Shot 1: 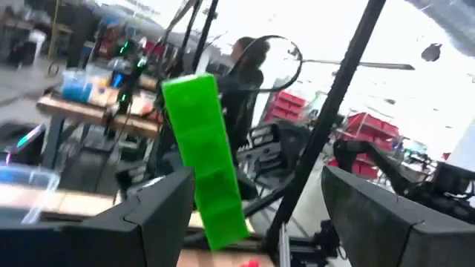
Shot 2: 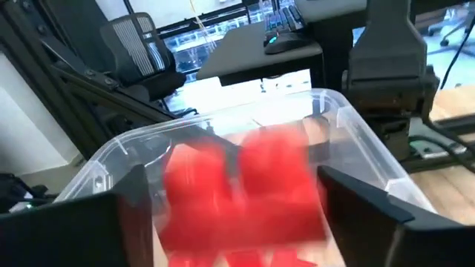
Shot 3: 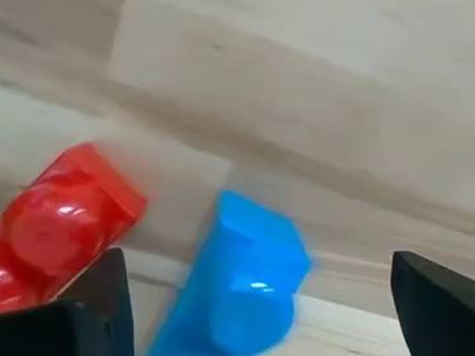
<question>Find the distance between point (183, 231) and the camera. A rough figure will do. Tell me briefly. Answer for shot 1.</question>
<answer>9 cm, roughly.</answer>
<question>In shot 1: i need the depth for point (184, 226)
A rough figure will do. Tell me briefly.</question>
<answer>About 9 cm.</answer>
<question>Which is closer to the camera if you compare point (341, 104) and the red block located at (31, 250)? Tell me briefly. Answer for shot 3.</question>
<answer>Going with the red block located at (31, 250).</answer>
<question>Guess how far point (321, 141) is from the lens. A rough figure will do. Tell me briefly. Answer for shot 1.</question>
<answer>About 65 cm from the camera.</answer>
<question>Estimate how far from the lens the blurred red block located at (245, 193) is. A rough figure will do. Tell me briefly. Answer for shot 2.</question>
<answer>11 cm from the camera.</answer>
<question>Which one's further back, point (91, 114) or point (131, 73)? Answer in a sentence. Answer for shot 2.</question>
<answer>Point (131, 73) is further away.</answer>
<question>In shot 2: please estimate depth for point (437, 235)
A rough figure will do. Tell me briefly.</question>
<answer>Approximately 5 cm.</answer>
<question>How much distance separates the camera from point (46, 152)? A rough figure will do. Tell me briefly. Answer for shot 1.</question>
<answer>Maybe 142 cm.</answer>
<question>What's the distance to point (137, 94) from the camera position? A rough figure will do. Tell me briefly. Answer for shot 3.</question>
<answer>Approximately 15 cm.</answer>
